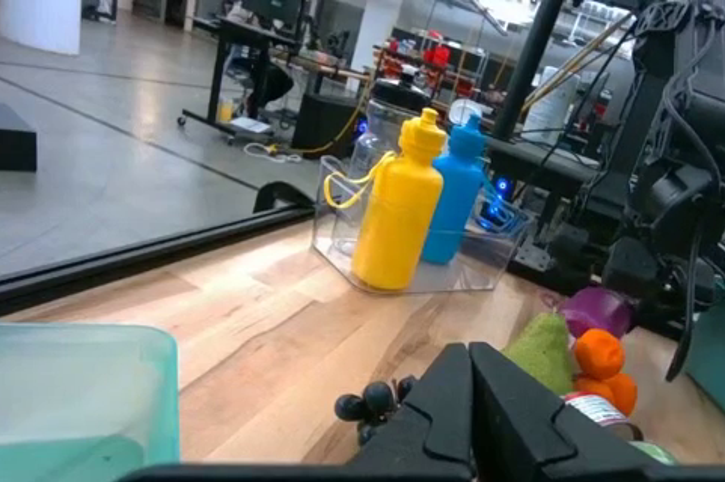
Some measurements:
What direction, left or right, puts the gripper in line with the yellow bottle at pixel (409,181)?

It's left for the yellow bottle at pixel (409,181).

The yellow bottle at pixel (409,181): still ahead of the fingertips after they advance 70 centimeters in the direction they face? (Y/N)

N

